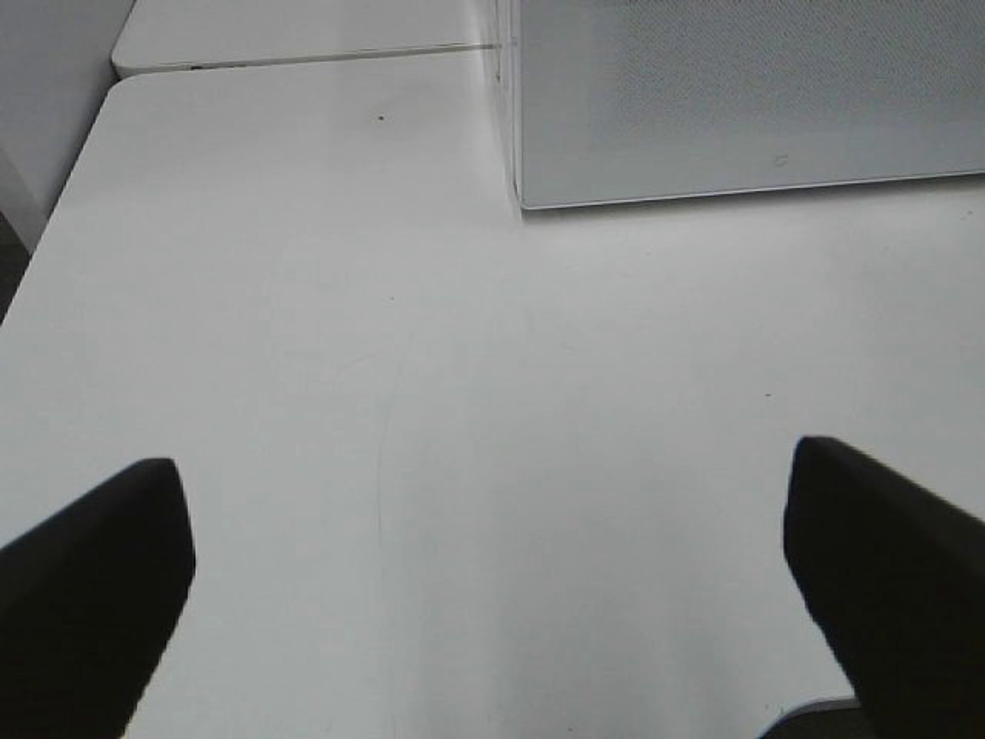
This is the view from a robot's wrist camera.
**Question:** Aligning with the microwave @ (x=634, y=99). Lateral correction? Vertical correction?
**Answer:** The end effector points straight at the microwave after shifting 9 centimetres to the right and 4 centimetres up.

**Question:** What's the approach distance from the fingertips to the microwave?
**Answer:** The forward offset of the microwave from the gripper's fingertips along the approach axis is 38 centimetres.

